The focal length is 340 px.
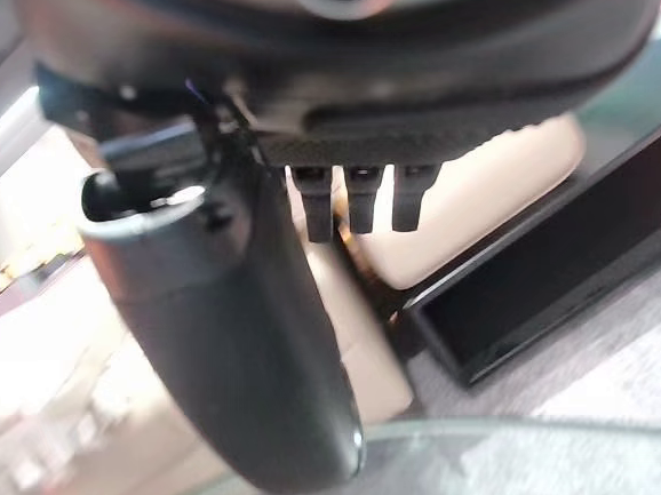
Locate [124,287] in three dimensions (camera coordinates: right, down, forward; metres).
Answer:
(-0.036, 0.007, 0.060)

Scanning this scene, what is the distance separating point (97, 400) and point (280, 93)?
52.1 centimetres

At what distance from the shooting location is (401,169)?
0.100 m

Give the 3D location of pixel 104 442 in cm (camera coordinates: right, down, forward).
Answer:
(-29.7, 25.6, 44.2)

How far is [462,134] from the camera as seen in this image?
0.208 feet

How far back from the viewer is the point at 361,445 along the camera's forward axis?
94 millimetres

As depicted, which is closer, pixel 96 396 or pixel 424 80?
pixel 424 80

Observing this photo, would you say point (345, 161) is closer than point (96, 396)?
Yes

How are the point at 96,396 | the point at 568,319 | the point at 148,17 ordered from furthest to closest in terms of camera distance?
the point at 568,319 → the point at 96,396 → the point at 148,17

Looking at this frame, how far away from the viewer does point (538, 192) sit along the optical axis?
1.633ft

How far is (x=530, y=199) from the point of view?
0.500 m

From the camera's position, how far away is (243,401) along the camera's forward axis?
0.072 m

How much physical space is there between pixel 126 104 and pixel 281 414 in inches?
2.61

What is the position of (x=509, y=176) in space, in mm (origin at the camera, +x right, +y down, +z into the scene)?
(250, -100, 491)

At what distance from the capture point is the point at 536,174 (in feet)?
1.599

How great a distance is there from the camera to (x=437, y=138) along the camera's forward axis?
0.214ft

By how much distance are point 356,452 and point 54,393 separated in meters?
0.490

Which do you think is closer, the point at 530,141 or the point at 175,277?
the point at 175,277

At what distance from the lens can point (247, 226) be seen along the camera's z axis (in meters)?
0.061

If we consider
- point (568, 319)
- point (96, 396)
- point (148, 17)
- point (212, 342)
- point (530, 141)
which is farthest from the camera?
point (568, 319)

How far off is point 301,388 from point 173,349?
29mm

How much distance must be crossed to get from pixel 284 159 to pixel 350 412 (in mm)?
66

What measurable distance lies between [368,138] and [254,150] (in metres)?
0.021
